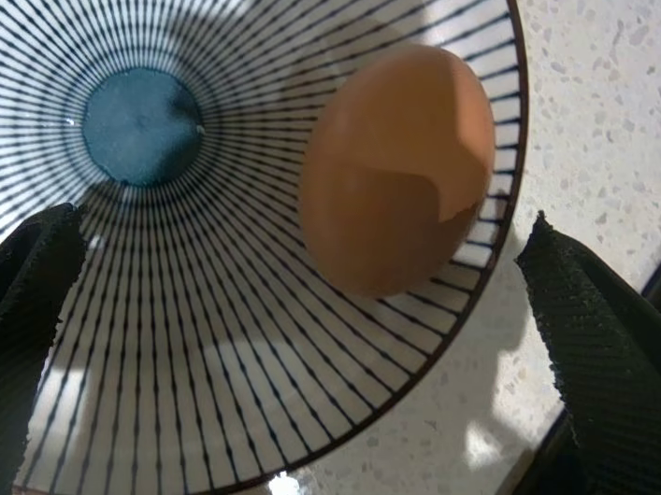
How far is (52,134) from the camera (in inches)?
6.03

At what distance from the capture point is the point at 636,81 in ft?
0.65

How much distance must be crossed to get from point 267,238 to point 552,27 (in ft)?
0.35

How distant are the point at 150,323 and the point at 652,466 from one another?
0.11 meters

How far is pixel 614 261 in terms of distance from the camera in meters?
0.20

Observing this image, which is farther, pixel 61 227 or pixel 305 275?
pixel 305 275

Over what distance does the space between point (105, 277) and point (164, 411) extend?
38 mm

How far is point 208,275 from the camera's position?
0.16m

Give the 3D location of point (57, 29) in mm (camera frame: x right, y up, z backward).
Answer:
(-71, 57, -151)

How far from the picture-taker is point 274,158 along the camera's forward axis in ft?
0.55

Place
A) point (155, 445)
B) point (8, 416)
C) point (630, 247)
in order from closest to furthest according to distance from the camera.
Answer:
point (8, 416)
point (155, 445)
point (630, 247)

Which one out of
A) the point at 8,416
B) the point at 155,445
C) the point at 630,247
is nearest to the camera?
the point at 8,416

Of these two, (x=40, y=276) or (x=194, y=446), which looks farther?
(x=194, y=446)

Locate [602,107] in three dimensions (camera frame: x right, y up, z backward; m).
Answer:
(0.081, 0.042, -0.196)

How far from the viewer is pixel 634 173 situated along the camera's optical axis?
0.20m

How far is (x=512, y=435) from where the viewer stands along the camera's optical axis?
0.19 m

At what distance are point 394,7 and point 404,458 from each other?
126mm

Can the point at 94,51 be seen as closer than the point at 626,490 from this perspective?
No

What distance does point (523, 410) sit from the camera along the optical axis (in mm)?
191

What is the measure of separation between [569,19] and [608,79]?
2.2 centimetres

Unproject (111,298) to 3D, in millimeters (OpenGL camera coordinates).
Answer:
(-57, -13, -151)

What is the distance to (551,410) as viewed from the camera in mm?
193

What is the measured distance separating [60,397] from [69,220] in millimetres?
52
